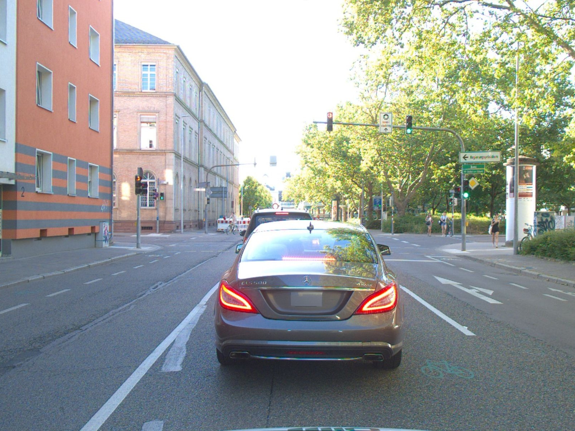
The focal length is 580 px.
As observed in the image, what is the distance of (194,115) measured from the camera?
53273 millimetres

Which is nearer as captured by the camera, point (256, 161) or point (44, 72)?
point (44, 72)

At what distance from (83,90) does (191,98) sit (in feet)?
96.8

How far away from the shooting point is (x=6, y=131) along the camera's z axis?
689 inches

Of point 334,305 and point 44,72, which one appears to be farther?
point 44,72

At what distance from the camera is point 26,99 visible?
18.6m

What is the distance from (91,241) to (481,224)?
33.3m

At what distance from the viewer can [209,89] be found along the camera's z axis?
58443 mm

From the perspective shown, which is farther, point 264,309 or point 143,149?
point 143,149

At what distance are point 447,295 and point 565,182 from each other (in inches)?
1883

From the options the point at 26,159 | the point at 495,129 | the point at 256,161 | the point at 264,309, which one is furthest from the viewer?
the point at 495,129

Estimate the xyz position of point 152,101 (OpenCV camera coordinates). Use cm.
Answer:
(-1026, -824, 4441)

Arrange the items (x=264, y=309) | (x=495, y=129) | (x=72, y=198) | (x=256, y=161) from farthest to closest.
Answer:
(x=495, y=129) → (x=256, y=161) → (x=72, y=198) → (x=264, y=309)

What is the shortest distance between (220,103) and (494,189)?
31.2 m

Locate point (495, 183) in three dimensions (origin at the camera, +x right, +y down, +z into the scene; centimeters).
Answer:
(2083, -305, 5772)

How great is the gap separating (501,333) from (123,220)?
131 feet

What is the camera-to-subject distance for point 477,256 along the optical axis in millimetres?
21931

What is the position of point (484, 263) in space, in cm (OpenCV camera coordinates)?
(690, 160, 2016)

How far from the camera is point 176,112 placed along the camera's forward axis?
45.3 metres

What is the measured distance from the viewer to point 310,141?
7119cm

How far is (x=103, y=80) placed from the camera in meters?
26.2

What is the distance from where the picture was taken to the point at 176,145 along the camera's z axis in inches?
1818

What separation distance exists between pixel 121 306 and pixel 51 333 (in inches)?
88.1
